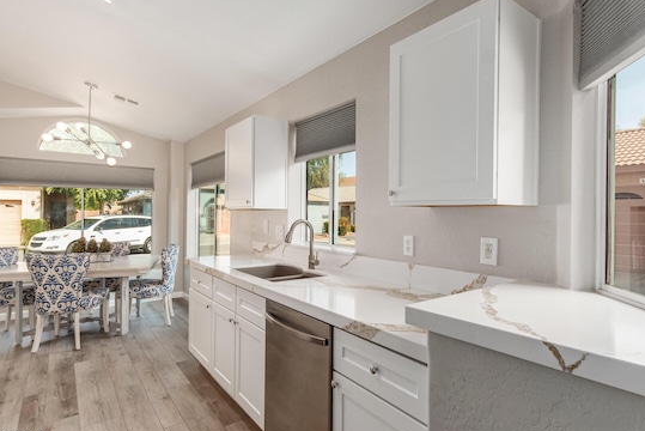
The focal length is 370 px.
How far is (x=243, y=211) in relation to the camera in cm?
407

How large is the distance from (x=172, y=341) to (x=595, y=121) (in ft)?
13.0

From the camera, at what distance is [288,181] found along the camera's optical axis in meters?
3.20

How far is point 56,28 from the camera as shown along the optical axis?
2.99m

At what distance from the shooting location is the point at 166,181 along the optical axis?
6044 mm

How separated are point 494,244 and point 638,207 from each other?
0.55 meters

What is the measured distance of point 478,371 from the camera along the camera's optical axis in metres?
0.92

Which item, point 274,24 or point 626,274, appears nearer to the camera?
point 626,274

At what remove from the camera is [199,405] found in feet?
8.67

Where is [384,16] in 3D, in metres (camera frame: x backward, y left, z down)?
(-2.06, -0.35, -1.13)

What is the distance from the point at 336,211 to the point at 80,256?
251 centimetres

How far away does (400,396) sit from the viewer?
4.03 feet

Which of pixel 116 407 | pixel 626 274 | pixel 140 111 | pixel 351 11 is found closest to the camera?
pixel 626 274

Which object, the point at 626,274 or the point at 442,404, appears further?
the point at 626,274

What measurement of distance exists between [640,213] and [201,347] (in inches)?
116

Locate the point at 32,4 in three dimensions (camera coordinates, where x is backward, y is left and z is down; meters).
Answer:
(-2.71, 2.03, -1.49)

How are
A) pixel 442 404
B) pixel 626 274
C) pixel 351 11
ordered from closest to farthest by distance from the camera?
pixel 442 404 → pixel 626 274 → pixel 351 11

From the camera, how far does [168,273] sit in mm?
4508

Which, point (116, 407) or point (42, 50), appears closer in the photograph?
point (116, 407)

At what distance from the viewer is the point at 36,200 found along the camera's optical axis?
17.2 feet

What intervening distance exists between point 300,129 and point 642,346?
106 inches

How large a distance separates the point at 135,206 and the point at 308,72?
418 centimetres

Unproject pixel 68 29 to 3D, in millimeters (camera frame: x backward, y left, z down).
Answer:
(-2973, 1957, -1445)
